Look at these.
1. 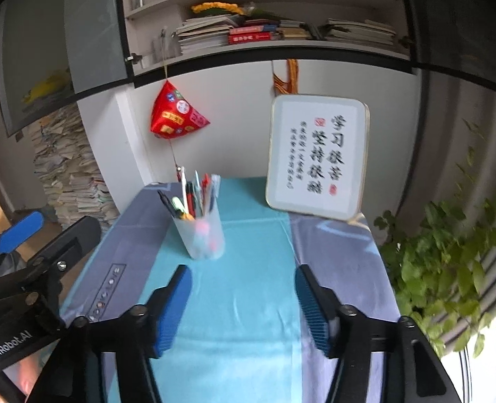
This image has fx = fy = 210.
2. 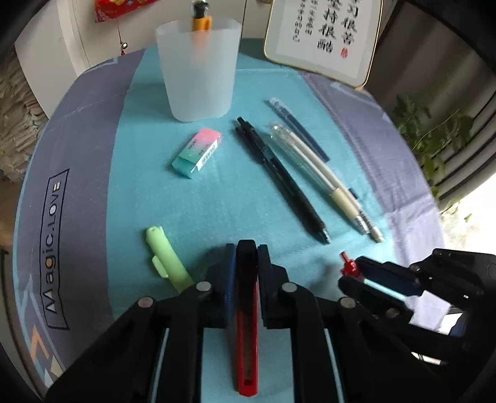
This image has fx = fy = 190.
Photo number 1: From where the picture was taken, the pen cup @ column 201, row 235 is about 317 mm away.
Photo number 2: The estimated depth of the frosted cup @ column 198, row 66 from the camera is 117 mm.
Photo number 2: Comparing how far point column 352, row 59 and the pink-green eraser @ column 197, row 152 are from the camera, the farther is point column 352, row 59.
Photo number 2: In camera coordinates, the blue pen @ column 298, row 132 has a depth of 182 mm.
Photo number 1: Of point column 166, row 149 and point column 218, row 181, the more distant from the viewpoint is point column 166, row 149.
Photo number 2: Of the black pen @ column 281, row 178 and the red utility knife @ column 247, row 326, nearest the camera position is the red utility knife.
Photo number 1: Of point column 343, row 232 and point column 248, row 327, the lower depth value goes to point column 248, row 327.
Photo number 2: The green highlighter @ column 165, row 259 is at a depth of 109 mm.
